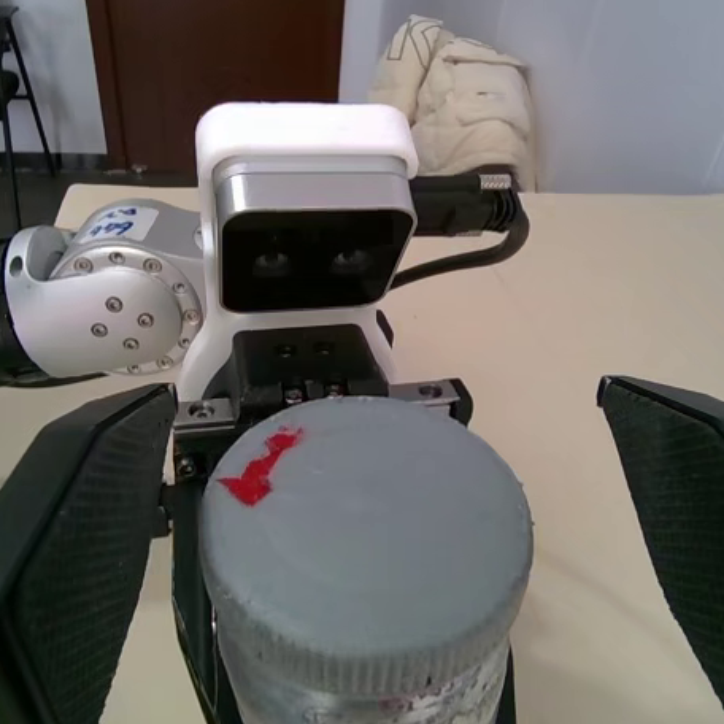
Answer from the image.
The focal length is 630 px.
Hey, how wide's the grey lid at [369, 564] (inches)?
1.6
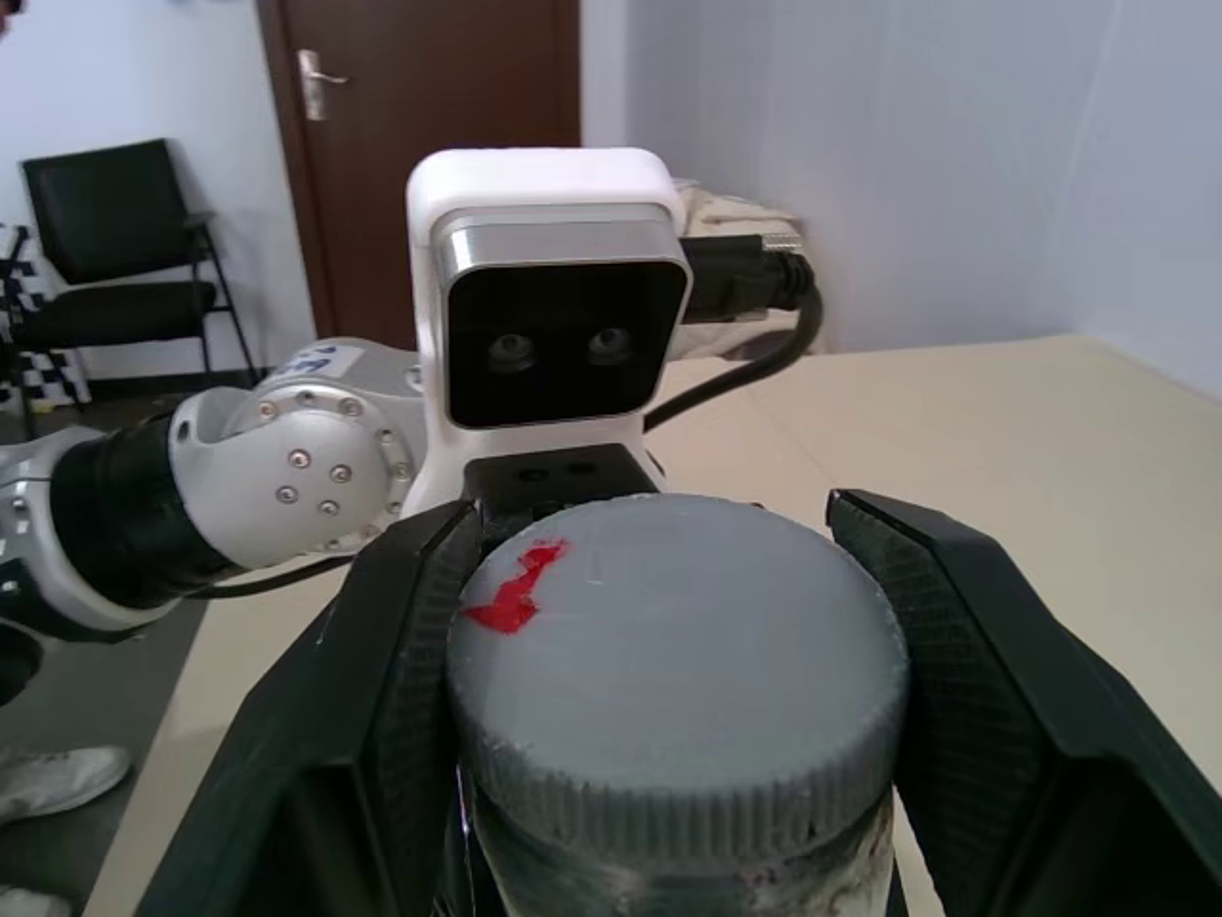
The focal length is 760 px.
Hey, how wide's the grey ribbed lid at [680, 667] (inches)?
1.7
